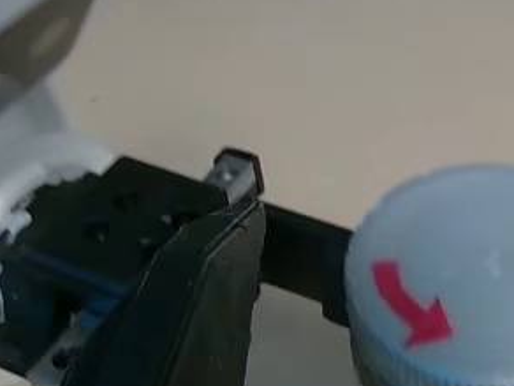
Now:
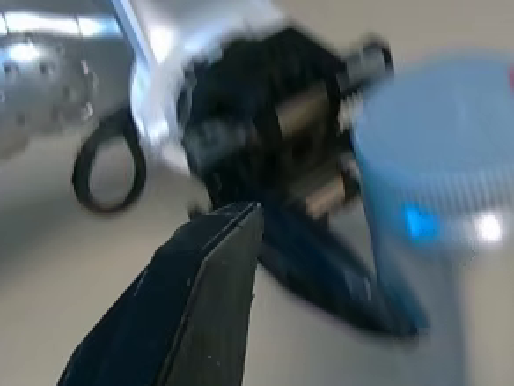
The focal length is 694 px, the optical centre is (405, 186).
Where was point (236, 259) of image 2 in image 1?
on the gripper
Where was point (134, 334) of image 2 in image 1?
on the gripper
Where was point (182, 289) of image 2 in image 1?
on the gripper
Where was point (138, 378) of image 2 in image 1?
on the gripper
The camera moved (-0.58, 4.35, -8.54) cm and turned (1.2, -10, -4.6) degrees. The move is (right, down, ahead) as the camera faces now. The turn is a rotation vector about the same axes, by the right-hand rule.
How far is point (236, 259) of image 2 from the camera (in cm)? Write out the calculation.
Match in image 1: it moves with the camera, so can't triangulate
Depth by eye: about 10.9 cm
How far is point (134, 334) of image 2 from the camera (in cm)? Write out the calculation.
Match in image 1: it moves with the camera, so can't triangulate
Depth by eye: about 8.3 cm
